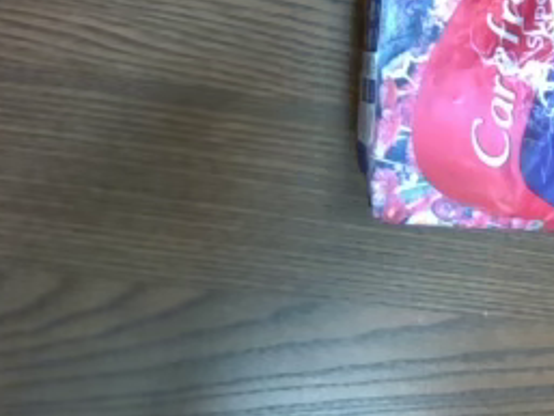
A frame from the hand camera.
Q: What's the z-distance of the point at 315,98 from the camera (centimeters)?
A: approximately 31.4 centimeters
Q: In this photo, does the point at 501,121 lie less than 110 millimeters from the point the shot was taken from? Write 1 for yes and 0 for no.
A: 0
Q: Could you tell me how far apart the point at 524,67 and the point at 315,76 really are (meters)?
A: approximately 0.098 meters
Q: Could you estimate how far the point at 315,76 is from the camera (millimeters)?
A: approximately 312 millimeters
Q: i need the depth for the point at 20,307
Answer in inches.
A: approximately 13.5 inches
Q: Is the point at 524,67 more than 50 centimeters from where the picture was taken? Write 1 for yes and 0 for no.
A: 0
